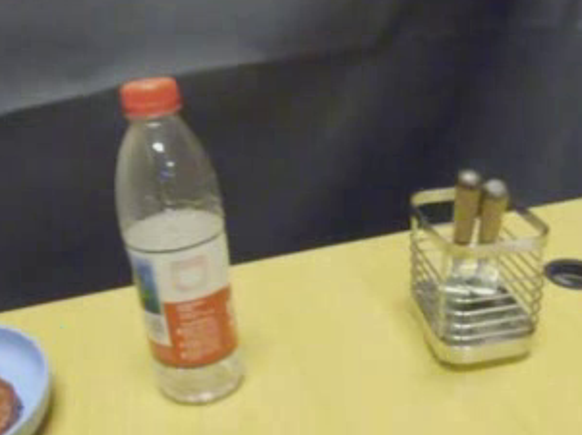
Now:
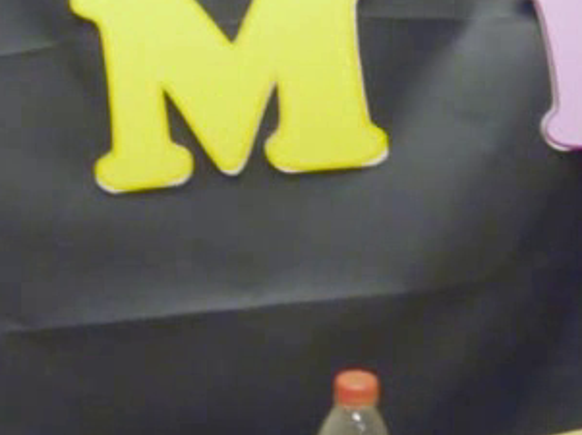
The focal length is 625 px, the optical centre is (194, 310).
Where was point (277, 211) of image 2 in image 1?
out of view
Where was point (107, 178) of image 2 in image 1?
out of view
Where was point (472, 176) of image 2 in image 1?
out of view
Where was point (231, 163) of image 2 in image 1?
out of view
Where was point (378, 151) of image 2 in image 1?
out of view
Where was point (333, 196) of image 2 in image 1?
out of view
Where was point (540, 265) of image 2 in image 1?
[426, 41]
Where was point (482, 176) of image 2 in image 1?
out of view
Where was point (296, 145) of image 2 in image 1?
out of view
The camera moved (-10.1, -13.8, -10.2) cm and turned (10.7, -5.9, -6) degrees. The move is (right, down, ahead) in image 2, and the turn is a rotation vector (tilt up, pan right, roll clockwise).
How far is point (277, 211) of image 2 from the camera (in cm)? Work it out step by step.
Match in image 1: out of view, so can't triangulate
Depth: about 74.5 cm
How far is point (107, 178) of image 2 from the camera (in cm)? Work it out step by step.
Match in image 1: out of view, so can't triangulate
Depth: about 73.9 cm
